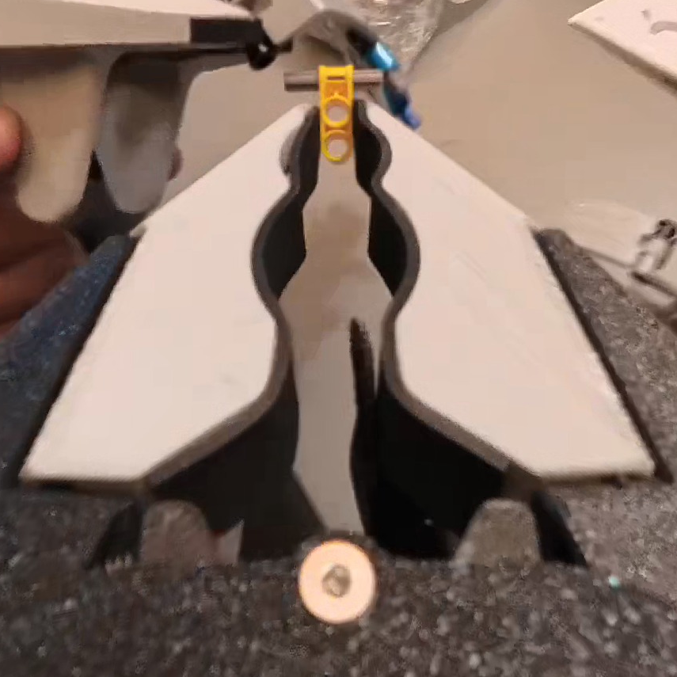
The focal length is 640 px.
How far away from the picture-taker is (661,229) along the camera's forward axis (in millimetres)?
218

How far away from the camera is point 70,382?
7.7cm

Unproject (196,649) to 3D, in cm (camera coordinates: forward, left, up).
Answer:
(5.5, 1.0, -2.2)

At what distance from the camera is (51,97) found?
150 mm

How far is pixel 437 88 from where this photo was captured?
0.303 m

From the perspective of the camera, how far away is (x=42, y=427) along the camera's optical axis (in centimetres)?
7.3

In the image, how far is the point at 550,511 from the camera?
0.067 metres

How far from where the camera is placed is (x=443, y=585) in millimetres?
58

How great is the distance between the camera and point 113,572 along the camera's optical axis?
5.9 cm

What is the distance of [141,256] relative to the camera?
9.1cm
